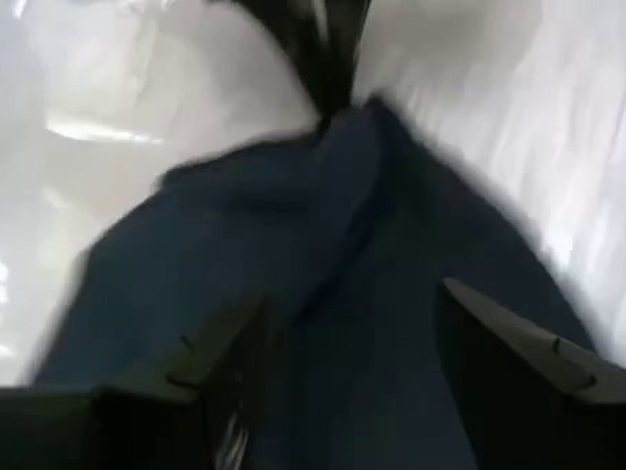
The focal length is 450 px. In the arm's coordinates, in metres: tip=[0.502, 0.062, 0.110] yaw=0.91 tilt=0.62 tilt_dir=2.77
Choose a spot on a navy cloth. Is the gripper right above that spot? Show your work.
Navy cloth: at (328, 221)
Going straight down, the gripper lands at: (376, 315)
Error right in the picture ≈ -0.021 m
Error up in the picture ≈ 0.043 m
Picture right, in the arm's axes = (cos(yaw), sin(yaw)) = (cos(0.91), sin(0.91)) = (0.614, 0.790)
Picture up, in the arm's axes = (-sin(yaw), cos(yaw)) = (-0.790, 0.614)
Move = error right × picture right + error up × picture up = -0.021 × (0.614, 0.790) + 0.043 × (-0.790, 0.614) = (-0.047, 0.010) m
New position = tip + move = (0.502, 0.062) + (-0.047, 0.010) = (0.455, 0.072) m
Distance to move = √((-0.047)² + 0.010²) = 0.048 m
Lined up (within 0.02 m)? 0.048 ≥ 0.02, so no
